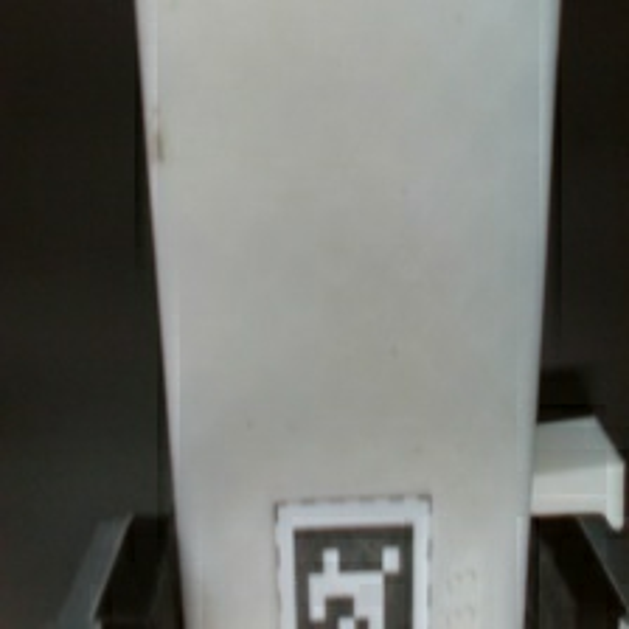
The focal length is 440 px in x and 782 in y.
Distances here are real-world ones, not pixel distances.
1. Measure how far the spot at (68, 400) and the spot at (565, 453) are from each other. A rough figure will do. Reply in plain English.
Roughly 0.27 metres in a straight line.
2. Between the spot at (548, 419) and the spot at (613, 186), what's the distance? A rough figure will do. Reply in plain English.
About 0.07 metres apart.
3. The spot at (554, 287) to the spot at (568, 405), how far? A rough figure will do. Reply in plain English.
About 0.04 metres, straight-line.
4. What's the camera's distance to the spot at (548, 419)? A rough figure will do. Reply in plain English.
It's about 0.24 metres away.
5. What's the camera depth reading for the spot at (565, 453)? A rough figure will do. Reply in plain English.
Its depth is about 0.23 metres.
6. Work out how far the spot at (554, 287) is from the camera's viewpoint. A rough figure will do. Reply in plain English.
Roughly 0.23 metres.
